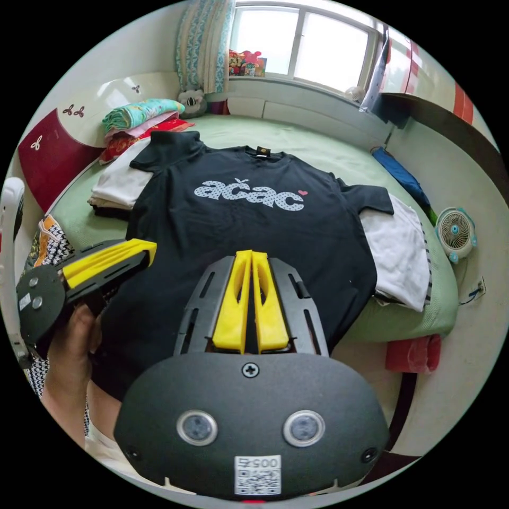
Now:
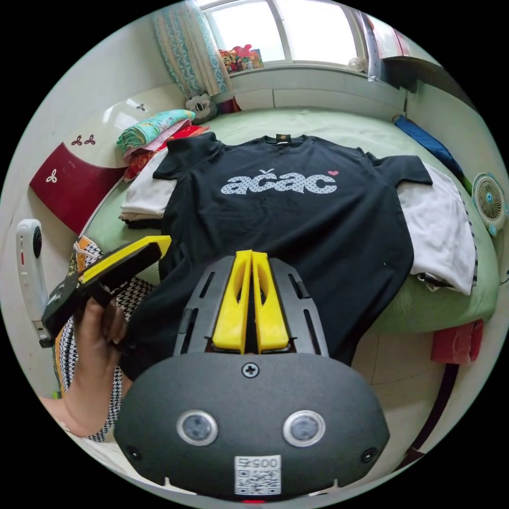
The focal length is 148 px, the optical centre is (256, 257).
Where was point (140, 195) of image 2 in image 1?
[114, 182]
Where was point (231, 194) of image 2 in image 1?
[204, 197]
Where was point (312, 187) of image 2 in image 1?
[281, 203]
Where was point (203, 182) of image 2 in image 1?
[178, 180]
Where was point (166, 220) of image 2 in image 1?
[135, 213]
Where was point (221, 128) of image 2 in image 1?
[205, 127]
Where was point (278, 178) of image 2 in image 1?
[251, 189]
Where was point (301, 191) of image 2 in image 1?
[271, 205]
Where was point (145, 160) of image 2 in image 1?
[124, 145]
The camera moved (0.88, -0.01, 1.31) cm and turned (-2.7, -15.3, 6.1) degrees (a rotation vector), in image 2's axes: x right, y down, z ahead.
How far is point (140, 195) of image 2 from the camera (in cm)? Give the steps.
Same point in image 1: (114, 182)
Lens distortion: too large to triangulate
Estimated depth ≈ 35.7 cm
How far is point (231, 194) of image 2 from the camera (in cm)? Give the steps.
Same point in image 1: (204, 197)
Lens distortion: too large to triangulate
Estimated depth ≈ 36.2 cm
